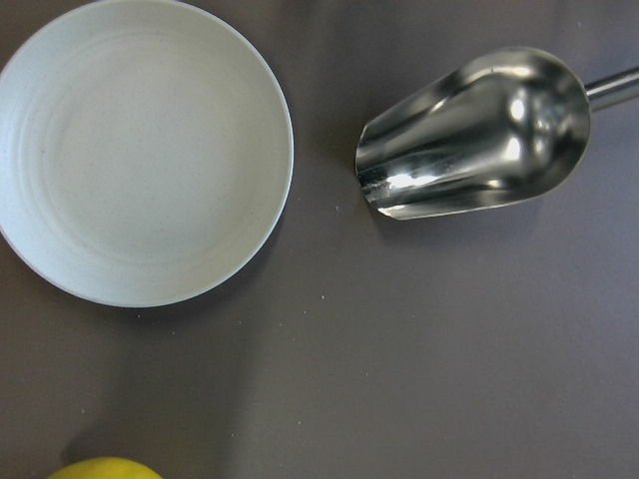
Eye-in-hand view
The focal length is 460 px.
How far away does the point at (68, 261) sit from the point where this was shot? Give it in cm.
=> 30.8 centimeters
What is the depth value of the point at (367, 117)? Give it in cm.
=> 33.2 centimeters
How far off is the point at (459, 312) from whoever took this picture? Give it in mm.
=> 329 millimeters
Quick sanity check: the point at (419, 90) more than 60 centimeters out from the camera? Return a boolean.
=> False
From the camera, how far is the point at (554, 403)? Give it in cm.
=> 32.9 centimeters
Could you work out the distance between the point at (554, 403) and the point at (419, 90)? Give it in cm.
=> 24.0 centimeters
